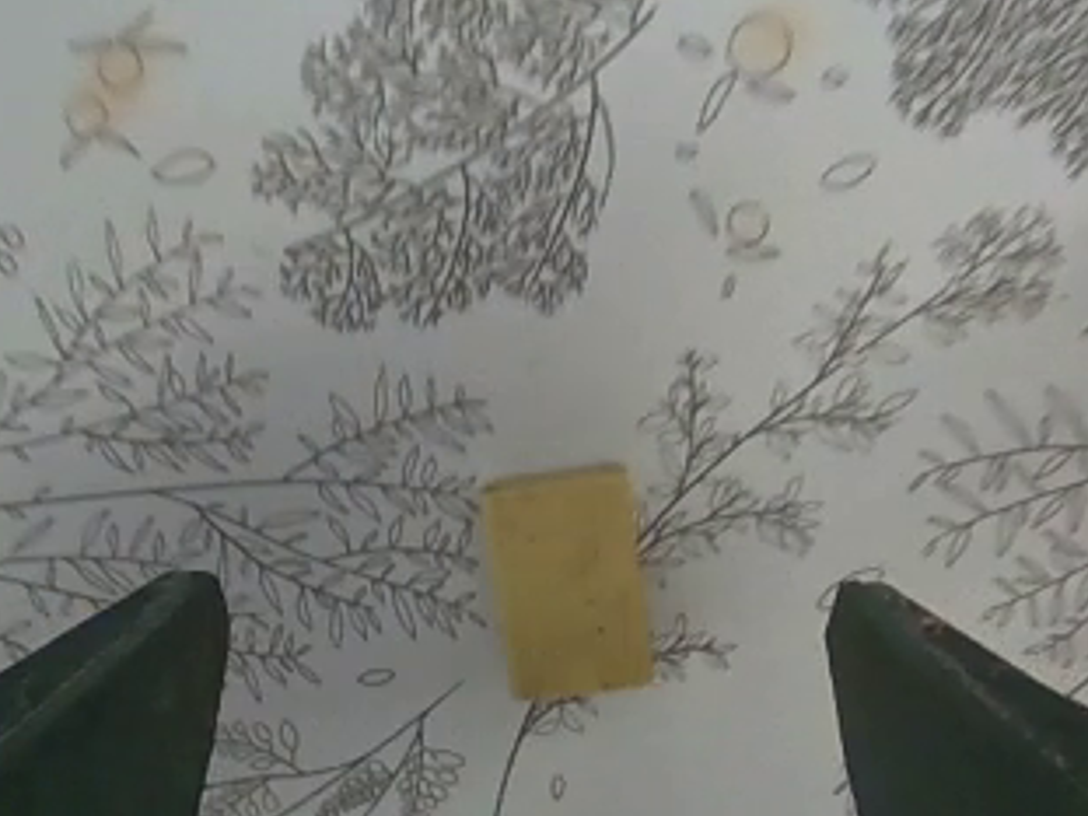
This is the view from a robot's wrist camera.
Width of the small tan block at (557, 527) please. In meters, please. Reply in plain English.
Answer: For the small tan block at (557, 527), the width is 0.021 m.
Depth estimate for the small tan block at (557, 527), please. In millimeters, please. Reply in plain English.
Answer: Looking through the camera, the small tan block at (557, 527) is about 200 mm away.
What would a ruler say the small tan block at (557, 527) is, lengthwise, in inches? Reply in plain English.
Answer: The longest visible dimension of the small tan block at (557, 527) is 1.3 in.
